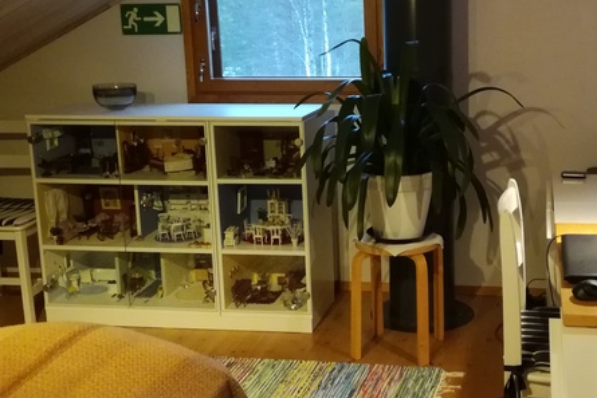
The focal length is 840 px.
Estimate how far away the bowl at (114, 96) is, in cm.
392.9
